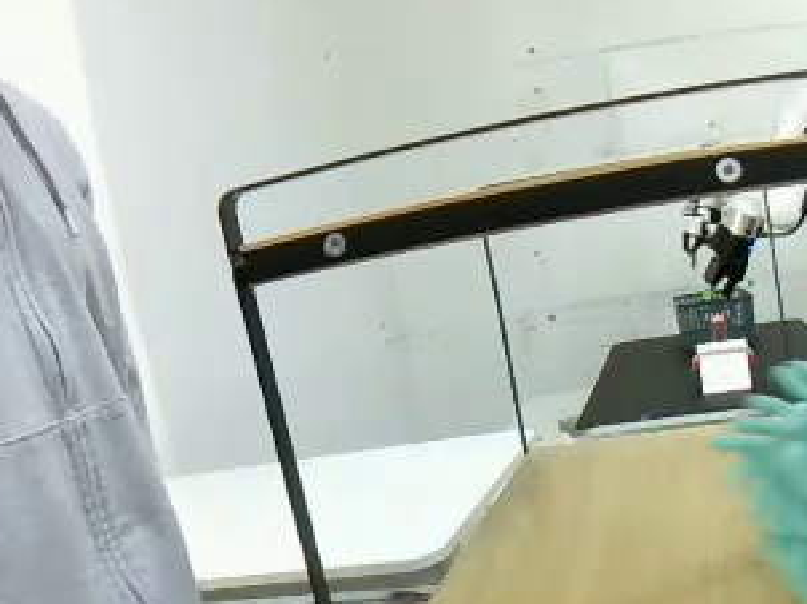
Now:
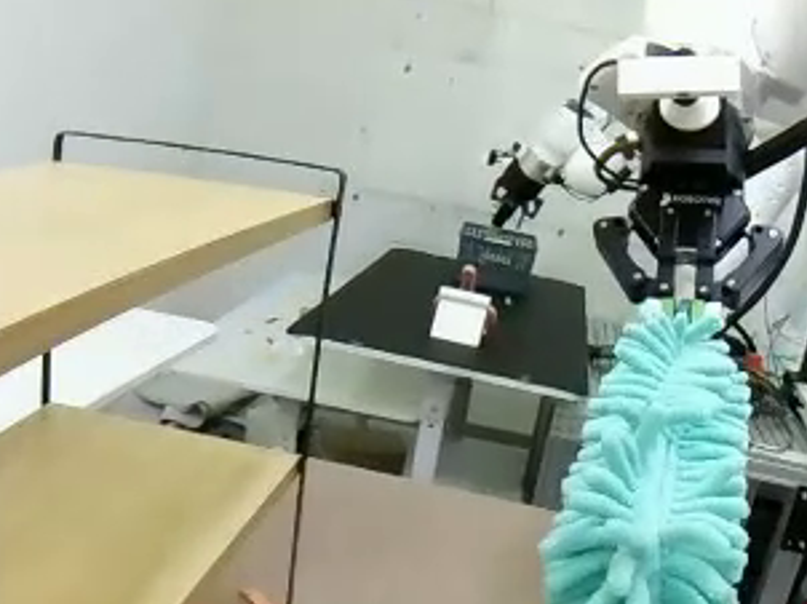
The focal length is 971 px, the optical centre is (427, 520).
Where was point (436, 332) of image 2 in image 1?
[708, 388]
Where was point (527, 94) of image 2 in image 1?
hidden
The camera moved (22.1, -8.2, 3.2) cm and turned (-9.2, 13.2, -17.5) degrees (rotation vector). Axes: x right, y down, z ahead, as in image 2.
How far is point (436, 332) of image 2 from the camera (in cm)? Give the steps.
Match in image 1: (708, 388)
Lens distortion: too large to triangulate
Depth by eye ≈ 194.8 cm
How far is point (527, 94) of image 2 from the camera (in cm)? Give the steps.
Match in image 1: hidden, so can't triangulate
Depth by eye ≈ 314.9 cm
